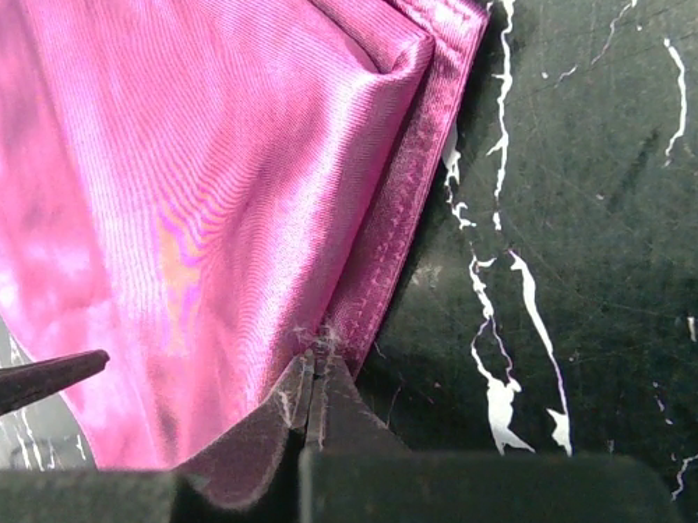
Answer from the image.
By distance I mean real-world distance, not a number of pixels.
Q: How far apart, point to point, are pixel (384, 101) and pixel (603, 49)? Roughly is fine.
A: 4 centimetres.
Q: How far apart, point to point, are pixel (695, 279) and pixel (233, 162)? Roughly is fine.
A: 11 centimetres.
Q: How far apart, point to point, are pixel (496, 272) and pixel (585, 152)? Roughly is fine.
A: 3 centimetres.
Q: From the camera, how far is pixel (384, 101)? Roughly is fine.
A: 11 centimetres.
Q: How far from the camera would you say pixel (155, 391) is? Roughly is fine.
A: 22 centimetres.
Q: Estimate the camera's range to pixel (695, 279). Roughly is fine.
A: 9 centimetres.
